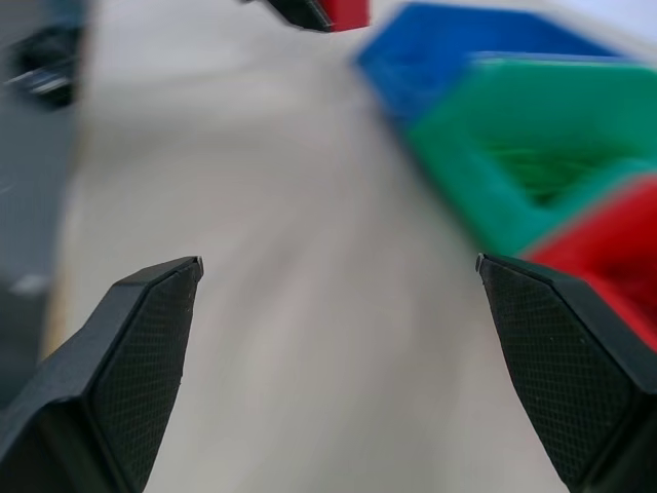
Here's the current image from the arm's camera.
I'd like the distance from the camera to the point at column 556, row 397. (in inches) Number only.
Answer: 2.8
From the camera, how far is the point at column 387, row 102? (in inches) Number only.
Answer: 11.6
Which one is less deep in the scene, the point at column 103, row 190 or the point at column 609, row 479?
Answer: point at column 609, row 479
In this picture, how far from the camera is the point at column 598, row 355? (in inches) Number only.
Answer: 2.4
